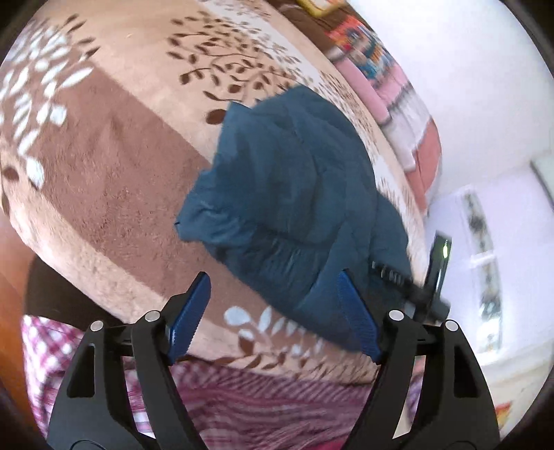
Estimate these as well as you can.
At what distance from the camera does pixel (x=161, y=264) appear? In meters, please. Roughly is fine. That's 0.16 meters.
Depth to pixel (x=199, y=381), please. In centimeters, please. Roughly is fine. 16 centimeters from the camera.
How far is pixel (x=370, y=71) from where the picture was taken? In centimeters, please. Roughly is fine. 77 centimeters.
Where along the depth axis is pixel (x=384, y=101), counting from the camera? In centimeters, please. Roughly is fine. That's 90 centimeters.
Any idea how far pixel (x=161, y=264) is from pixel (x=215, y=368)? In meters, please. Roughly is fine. ~0.13 meters
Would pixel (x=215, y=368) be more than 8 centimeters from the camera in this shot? Yes
